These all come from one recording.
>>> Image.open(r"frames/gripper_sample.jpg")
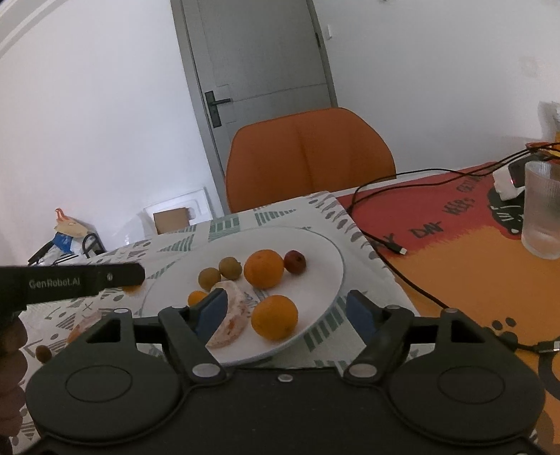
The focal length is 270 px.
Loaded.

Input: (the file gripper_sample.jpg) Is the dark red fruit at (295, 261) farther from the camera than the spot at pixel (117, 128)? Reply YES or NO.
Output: NO
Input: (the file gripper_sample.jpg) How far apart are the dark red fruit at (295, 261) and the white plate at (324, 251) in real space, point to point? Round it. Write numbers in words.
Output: Three centimetres
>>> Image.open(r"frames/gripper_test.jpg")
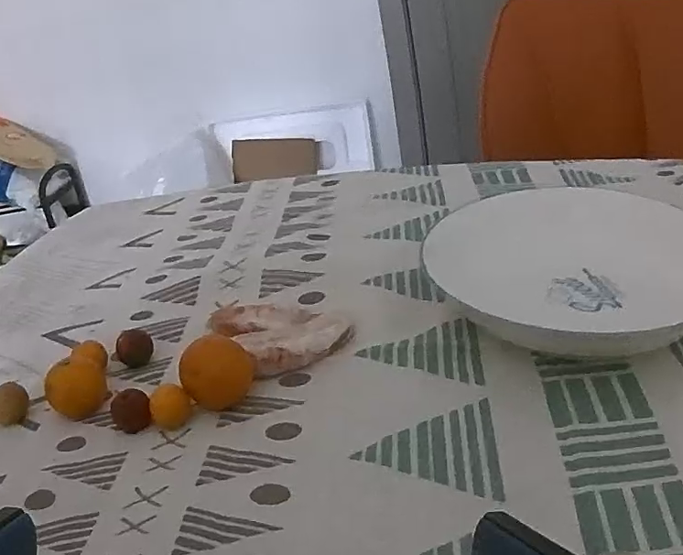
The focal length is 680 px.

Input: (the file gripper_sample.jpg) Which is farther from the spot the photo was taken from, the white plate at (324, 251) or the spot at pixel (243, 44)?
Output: The spot at pixel (243, 44)
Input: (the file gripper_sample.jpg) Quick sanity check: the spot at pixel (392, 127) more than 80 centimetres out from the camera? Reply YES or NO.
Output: YES
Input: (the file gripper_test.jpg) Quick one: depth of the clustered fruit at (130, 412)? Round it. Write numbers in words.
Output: Thirty-seven centimetres
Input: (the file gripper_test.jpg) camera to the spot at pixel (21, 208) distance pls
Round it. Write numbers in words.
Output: One hundred ninety centimetres
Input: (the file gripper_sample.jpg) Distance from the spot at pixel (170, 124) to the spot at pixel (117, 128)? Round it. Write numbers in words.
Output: Thirty-nine centimetres
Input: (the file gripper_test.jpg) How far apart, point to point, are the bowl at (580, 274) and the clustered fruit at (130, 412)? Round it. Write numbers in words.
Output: Thirty-one centimetres
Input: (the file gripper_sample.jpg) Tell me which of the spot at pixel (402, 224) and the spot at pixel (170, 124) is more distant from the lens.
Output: The spot at pixel (170, 124)
